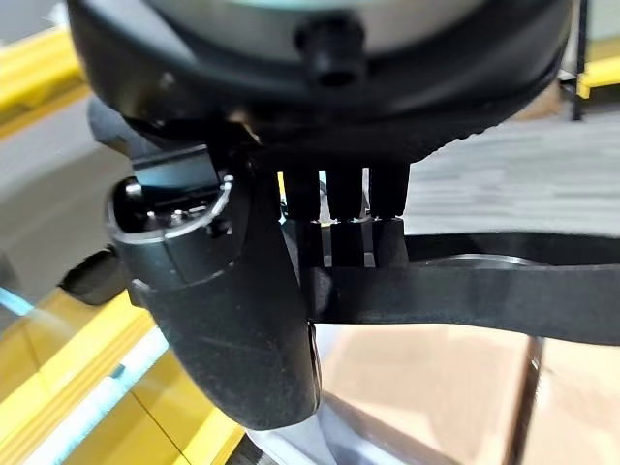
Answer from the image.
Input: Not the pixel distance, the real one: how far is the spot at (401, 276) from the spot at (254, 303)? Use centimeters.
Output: 5.5 centimeters.
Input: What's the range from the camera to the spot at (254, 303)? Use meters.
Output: 0.064 meters.
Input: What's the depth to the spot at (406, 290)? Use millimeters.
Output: 98 millimeters.
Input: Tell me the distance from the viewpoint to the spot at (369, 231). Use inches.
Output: 4.7 inches.
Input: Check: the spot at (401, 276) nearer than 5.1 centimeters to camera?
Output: No.
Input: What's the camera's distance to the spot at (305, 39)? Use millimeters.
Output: 44 millimeters.
